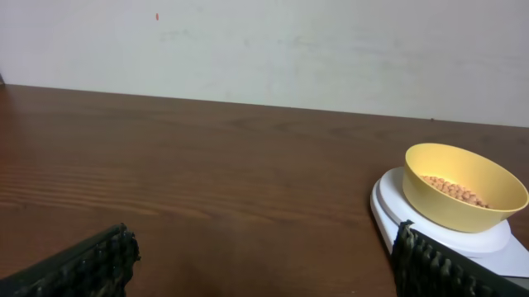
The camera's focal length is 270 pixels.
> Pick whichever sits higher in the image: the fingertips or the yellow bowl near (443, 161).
the yellow bowl near (443, 161)
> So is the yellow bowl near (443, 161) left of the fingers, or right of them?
right
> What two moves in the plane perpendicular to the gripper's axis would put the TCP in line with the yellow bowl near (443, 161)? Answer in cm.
right: 22.7 and down: 9.3
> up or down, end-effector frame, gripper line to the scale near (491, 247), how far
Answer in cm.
down: 14.1
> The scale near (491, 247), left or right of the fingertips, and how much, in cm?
right: 23.4
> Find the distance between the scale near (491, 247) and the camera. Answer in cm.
27.6
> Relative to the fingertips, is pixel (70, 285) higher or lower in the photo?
lower
